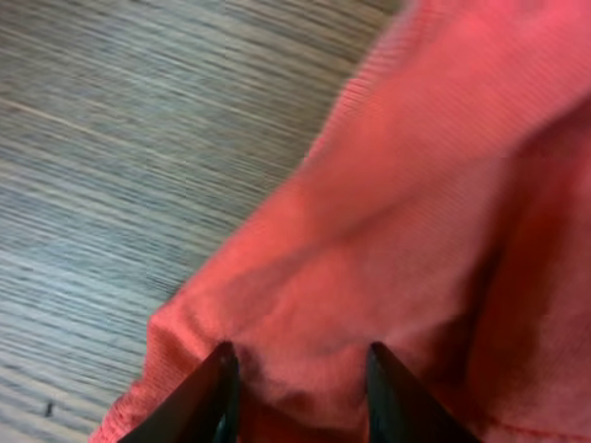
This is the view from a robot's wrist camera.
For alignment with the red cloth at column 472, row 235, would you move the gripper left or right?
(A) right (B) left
(A) right
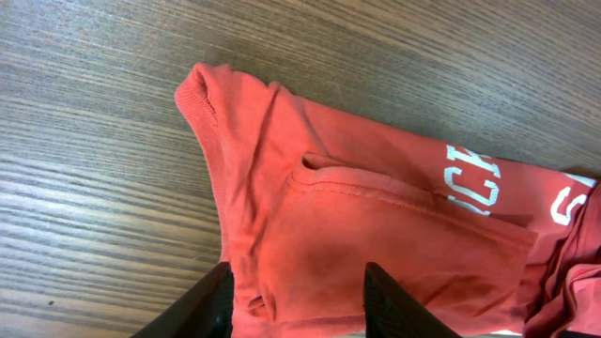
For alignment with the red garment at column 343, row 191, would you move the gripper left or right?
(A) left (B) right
(B) right
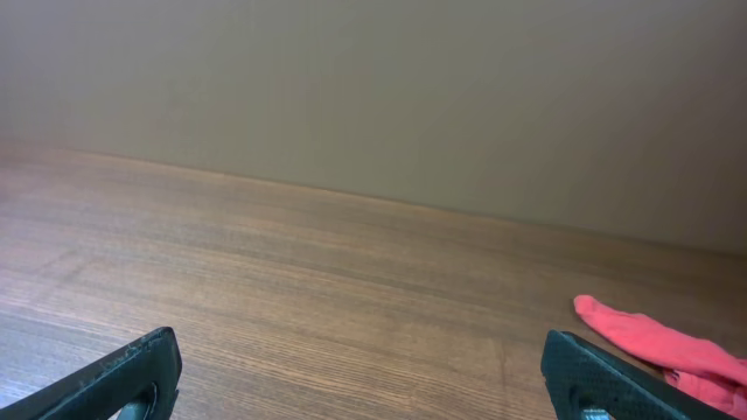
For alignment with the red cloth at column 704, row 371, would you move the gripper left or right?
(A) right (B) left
(A) right
